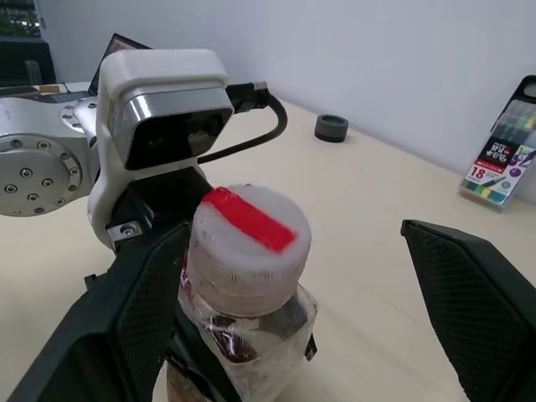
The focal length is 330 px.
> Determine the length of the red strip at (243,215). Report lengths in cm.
3.5 centimetres
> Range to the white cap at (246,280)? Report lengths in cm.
10.7 centimetres
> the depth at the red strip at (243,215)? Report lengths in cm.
11.8 centimetres
